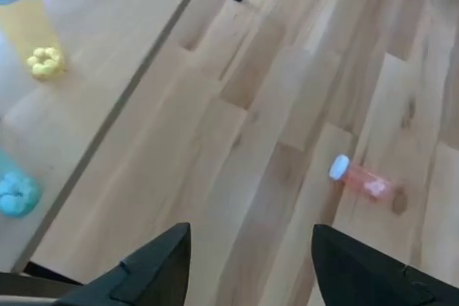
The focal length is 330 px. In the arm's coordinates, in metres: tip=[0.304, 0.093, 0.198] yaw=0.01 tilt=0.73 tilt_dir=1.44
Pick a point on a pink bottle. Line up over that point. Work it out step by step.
Pink bottle: pixel (359, 179)
Spot straight below the gripper: (212, 285)
Gap right in the picture: about 0.162 m
Gap up in the picture: about 0.114 m
Picture right, in the arm's axes = (cos(yaw), sin(yaw)) = (cos(0.01), sin(0.01)) = (1.000, 0.010)
Picture up, in the arm's axes = (-sin(yaw), cos(yaw)) = (-0.010, 1.000)
Move = gap right * picture right + gap up * picture up = 0.162 * (1.000, 0.010) + 0.114 * (-0.010, 1.000) = (0.161, 0.116) m
New position = tip + move = (0.304, 0.093) + (0.161, 0.116) = (0.465, 0.209) m
Length of the move = sqrt(0.161^2 + 0.116^2) = 0.198 m
Lined up before moving (within 0.02 m)? 0.198 >= 0.02, so no
